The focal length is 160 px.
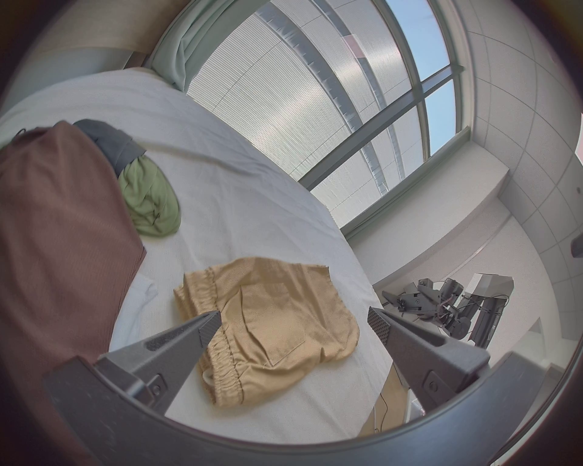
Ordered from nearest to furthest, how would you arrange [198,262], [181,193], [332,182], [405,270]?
[198,262] < [181,193] < [332,182] < [405,270]

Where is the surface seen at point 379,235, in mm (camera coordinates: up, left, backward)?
(-36, -1200, -1968)

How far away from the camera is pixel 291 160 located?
133.4 centimetres

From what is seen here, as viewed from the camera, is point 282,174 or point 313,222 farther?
point 282,174

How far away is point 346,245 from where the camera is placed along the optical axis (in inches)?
48.20

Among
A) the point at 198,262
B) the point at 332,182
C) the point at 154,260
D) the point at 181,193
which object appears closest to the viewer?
the point at 154,260

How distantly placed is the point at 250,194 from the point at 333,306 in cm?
43.4

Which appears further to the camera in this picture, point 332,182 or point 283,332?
point 332,182

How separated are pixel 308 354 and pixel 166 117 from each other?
73.2 cm

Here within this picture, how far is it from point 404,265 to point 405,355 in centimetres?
216.8

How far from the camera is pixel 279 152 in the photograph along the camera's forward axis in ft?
4.054

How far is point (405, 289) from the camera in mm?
1899

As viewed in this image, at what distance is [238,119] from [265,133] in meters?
0.234

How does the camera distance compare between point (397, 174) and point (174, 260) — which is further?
point (397, 174)

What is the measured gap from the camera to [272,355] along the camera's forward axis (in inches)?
6.77

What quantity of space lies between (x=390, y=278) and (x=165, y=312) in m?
2.368

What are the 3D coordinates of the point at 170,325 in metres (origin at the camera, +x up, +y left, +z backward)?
(-0.108, 0.142, -0.139)

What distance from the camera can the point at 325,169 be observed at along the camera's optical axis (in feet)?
4.687

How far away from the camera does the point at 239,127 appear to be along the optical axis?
3.155 ft

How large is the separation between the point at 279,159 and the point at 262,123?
351 millimetres

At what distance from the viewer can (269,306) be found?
0.255 meters

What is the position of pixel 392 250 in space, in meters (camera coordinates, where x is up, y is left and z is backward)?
(-0.225, -1.311, -1.829)

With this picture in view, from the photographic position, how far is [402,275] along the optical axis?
2.026 meters
